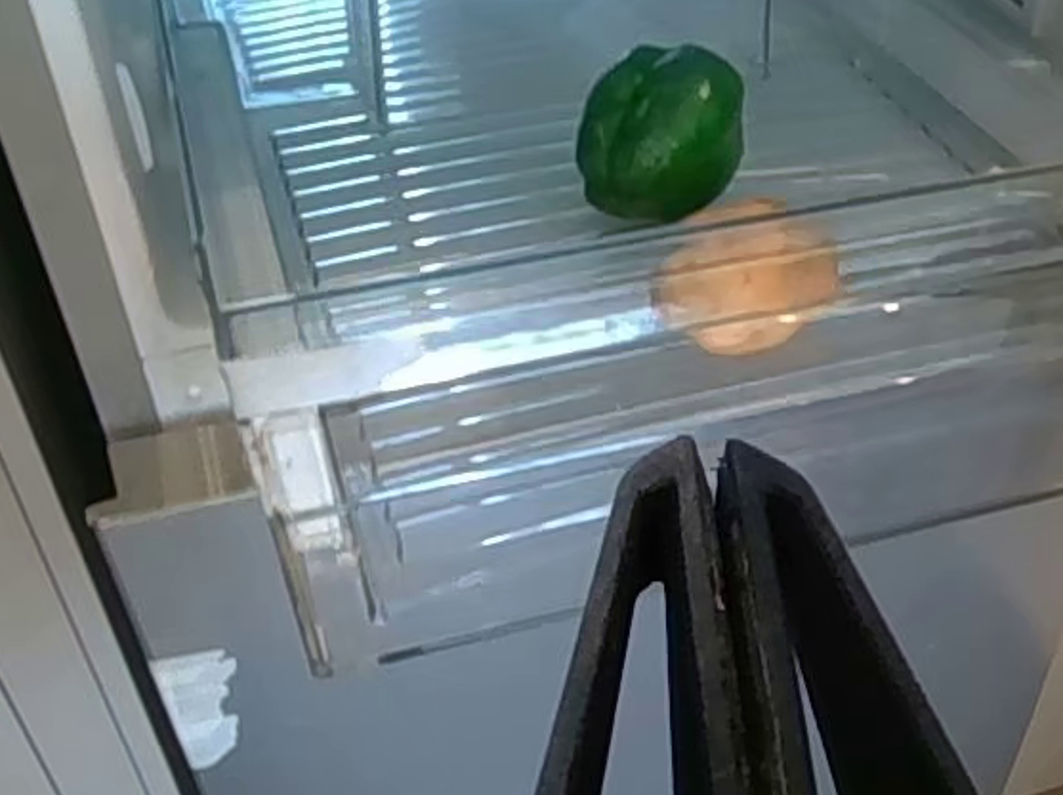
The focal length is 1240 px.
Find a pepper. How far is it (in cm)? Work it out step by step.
Pixel: (663, 130)
Edge pixels: (577, 134), (743, 134)
Span in the image = 743 - 577 = 166 px
Real span ≈ 8.2 cm
Depth = focal length * real span / span in the image = 1240 * 8.2 / 166 = 61.3 cm
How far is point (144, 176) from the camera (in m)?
0.539
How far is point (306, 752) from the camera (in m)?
0.706
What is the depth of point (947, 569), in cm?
78.7
